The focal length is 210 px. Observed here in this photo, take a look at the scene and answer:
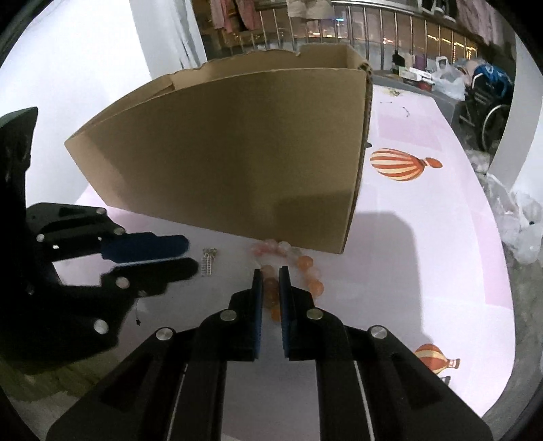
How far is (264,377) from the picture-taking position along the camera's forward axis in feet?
0.31

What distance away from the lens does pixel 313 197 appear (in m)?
0.10

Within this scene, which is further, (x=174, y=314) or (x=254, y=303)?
(x=174, y=314)

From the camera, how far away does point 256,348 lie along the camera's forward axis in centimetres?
6.8

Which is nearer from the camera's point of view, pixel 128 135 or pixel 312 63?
pixel 128 135

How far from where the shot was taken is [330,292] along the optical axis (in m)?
0.12

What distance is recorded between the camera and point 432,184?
15.7 centimetres

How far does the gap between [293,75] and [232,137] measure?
0.04m

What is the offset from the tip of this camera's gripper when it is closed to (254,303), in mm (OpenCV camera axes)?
(-8, -1, -41)

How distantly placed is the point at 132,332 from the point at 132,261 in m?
0.06

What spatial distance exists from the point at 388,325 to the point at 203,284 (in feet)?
0.41

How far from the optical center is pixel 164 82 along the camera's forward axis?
255mm

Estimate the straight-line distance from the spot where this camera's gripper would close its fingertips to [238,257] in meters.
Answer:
0.03

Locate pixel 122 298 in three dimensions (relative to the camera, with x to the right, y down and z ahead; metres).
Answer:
(-0.079, 0.040, 0.087)

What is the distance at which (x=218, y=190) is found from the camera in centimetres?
12.0

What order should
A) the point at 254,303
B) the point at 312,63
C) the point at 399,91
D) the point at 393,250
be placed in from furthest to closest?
the point at 399,91 → the point at 312,63 → the point at 393,250 → the point at 254,303

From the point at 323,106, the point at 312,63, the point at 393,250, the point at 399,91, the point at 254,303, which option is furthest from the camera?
the point at 399,91

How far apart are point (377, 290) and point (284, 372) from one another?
75 millimetres

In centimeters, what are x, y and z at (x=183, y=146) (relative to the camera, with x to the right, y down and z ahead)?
(-4.4, -4.1, 9.7)

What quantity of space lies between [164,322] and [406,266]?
0.572 feet

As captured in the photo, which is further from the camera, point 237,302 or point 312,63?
point 312,63

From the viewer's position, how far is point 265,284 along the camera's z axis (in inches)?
4.95

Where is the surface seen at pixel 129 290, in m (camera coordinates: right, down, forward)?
(-0.078, 0.037, 0.094)

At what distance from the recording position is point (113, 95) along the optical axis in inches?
39.28

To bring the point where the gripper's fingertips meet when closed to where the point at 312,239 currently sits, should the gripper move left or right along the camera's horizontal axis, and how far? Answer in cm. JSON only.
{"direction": "right", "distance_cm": 2.6}

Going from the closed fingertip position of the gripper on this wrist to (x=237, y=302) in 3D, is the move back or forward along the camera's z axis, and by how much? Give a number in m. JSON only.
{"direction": "back", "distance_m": 0.040}

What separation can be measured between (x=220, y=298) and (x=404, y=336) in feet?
0.40
